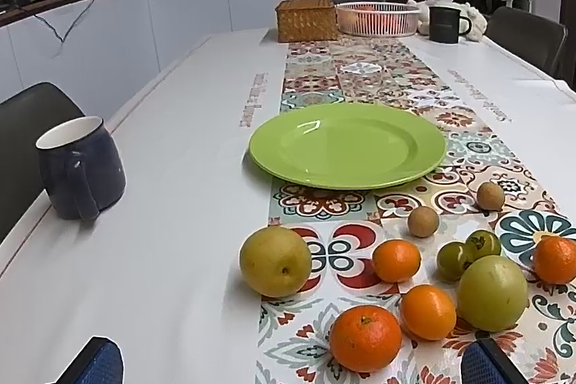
Of the large orange seen at (364, 336) and the black mug seen at (447, 31), the one farther from the camera is the black mug.
From the image, the width of the large orange seen at (364, 336) is estimated at 42 millimetres.
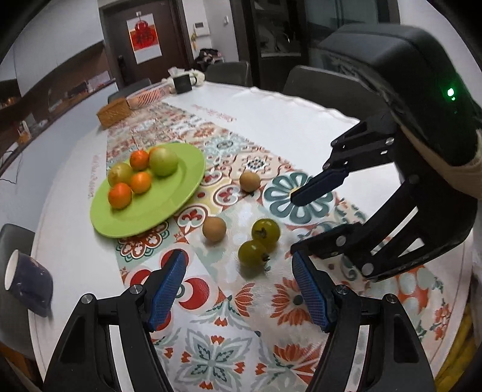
Of the dark green tomato seen at (251, 253) and the green plate, the one farther from the camera is the green plate.
From the image, the width of the dark green tomato seen at (251, 253) is estimated at 27 millimetres.
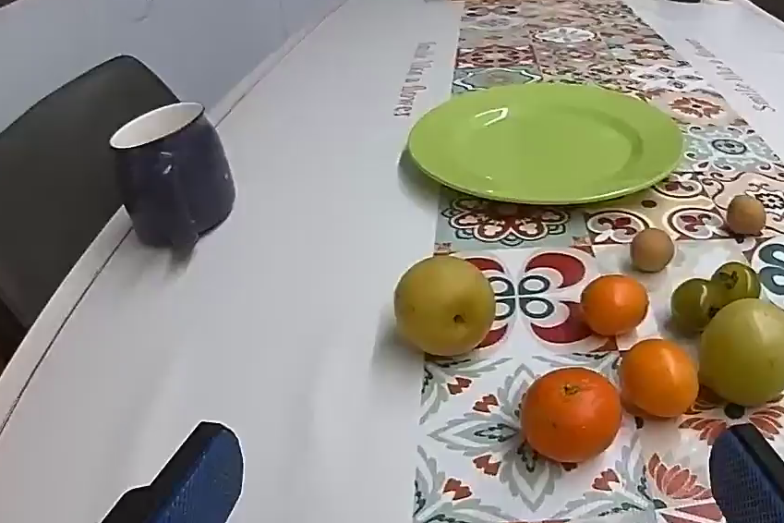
Of the large orange seen at (572, 407) and the dark blue mug seen at (171, 166), the one farther from the camera is the dark blue mug.
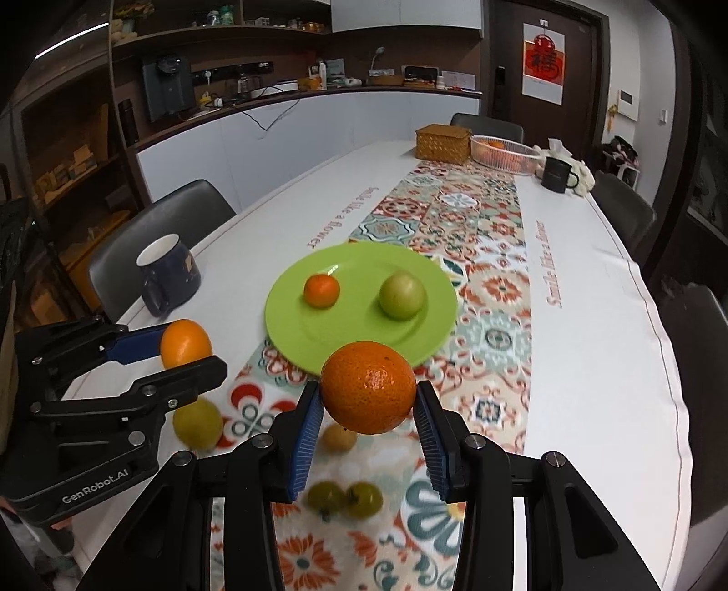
Of the orange seen at (367, 382) and the green apple, the one farther from the camera is the green apple.
